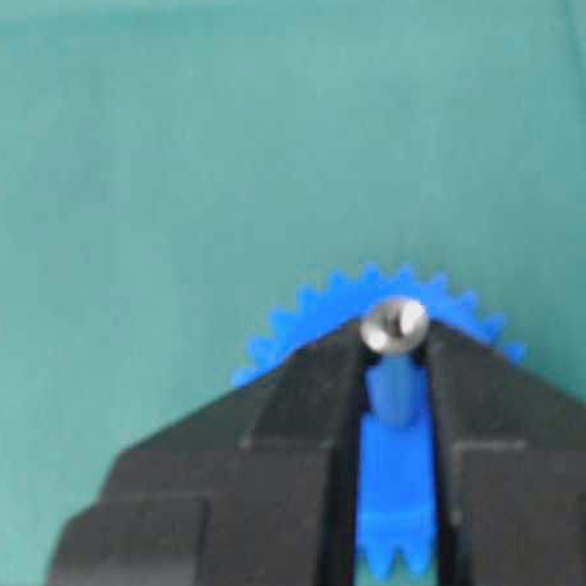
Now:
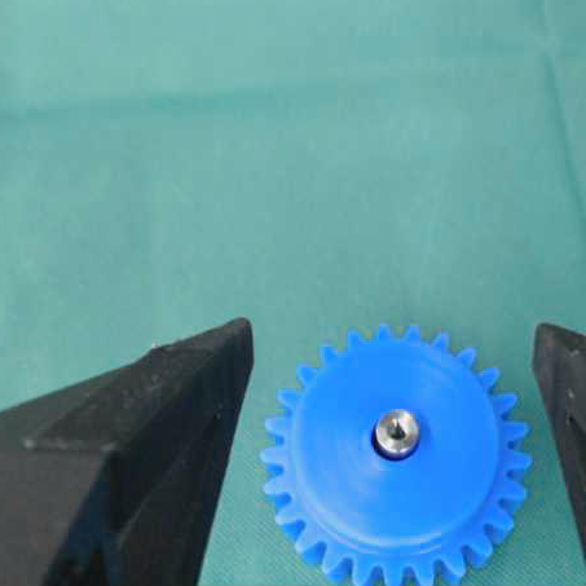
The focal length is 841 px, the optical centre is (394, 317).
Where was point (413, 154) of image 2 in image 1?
[410, 80]
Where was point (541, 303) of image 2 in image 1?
[552, 246]
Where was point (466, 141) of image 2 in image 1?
[469, 67]
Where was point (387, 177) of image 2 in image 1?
[380, 106]
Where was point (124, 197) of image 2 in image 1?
[85, 124]
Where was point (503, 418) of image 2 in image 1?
hidden
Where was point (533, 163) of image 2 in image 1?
[545, 92]
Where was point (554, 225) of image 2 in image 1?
[567, 160]
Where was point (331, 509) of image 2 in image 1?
hidden
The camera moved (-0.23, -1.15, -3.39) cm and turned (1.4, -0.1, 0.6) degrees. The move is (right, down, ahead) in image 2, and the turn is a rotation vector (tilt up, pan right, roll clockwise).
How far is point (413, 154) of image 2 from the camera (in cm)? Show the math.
Match in image 1: (410, 80)
Lens distortion: small
With the camera's turn undone = (410, 80) rotated by (-1.4, 0.1, -0.6) degrees = (409, 102)
Shift in y = 102 - 154 = -52 px
Pixels from centre = 102 - 317 = -215 px
Depth = (focal length · move down - pixels from centre · move ahead) / shift = (841 · (-1.15) - (-215) · (-3.39)) / (-52) = (-967.15 - 728.85) / (-52) = -1696 / (-52) = 32.6 cm
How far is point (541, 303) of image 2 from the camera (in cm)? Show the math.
Match in image 1: (552, 246)
Lens distortion: small
With the camera's turn undone = (552, 246) rotated by (-1.4, 0.1, -0.6) degrees = (553, 265)
Shift in y = 265 - 303 = -38 px
Pixels from centre = 265 - 317 = -52 px
Depth = (focal length · move down - pixels from centre · move ahead) / shift = (841 · (-1.15) - (-52) · (-3.39)) / (-38) = (-967.15 - 176.28) / (-38) = -1143.43 / (-38) = 30.1 cm
